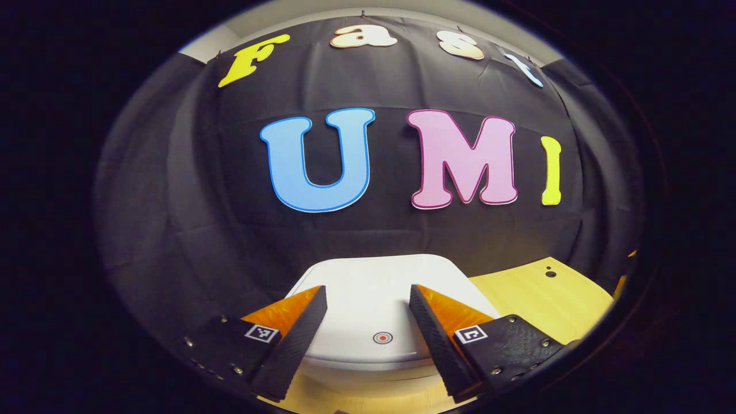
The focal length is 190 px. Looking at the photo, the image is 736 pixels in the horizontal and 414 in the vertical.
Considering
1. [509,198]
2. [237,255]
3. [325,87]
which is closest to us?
[325,87]

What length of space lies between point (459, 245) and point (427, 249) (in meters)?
0.109

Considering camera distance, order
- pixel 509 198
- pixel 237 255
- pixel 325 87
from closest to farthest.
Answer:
pixel 325 87, pixel 509 198, pixel 237 255

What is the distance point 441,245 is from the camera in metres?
0.537

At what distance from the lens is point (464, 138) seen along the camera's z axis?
1.392ft

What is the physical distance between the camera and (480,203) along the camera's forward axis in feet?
1.570

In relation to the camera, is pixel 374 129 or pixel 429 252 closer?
pixel 374 129

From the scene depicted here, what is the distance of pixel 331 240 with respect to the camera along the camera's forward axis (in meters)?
0.549

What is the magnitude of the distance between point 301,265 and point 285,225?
0.576ft

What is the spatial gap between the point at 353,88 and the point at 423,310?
56.7 centimetres

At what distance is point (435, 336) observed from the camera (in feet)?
0.251

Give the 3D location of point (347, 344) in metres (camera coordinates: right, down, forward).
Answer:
(-0.016, 0.112, 0.103)

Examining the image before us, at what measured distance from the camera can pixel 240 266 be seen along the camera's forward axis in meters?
0.583

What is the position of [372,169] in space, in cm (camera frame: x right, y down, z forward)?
(1.1, -12.9, 47.4)

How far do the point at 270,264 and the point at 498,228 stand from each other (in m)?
0.822

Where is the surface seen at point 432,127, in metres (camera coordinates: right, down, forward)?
(0.174, -0.261, 0.427)

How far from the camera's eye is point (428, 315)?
97 mm

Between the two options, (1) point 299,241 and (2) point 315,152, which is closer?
(2) point 315,152

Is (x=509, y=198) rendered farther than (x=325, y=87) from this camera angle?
Yes

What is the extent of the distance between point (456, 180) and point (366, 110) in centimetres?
32.9

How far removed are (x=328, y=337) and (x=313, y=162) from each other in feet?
1.513

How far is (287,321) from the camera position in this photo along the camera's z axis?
84 millimetres

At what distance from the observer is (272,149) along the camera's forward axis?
0.446 m
